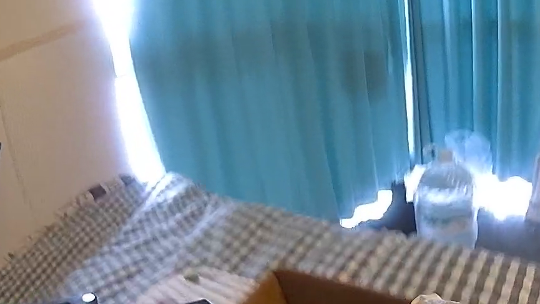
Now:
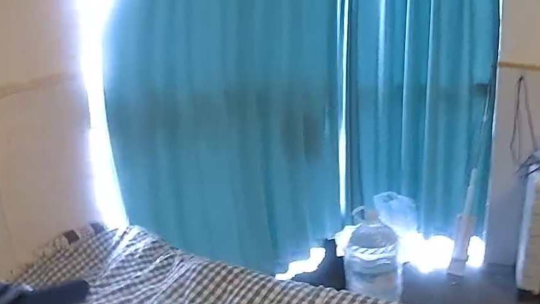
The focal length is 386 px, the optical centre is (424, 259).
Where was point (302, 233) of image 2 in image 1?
[367, 176]
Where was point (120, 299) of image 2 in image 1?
[135, 258]
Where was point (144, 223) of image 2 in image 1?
[182, 169]
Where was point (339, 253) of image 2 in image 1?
[409, 196]
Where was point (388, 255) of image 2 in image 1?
[463, 198]
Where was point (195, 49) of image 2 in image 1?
out of view
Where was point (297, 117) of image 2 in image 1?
[357, 54]
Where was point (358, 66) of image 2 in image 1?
[421, 0]
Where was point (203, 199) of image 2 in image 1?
[254, 143]
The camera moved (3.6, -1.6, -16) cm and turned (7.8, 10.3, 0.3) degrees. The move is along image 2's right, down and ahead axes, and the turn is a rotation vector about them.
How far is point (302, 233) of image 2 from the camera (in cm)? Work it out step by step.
Same point in image 1: (367, 176)
Lens distortion: small
Without the rotation = (367, 176) rotated by (-7.8, -10.3, -0.3) degrees = (295, 228)
Disparity in x = 295 - 302 = -7 px, too small to triangulate
Depth ≈ 201.5 cm
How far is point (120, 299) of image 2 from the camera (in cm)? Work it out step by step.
Same point in image 1: (135, 258)
Lens distortion: too large to triangulate
Depth ≈ 53.5 cm
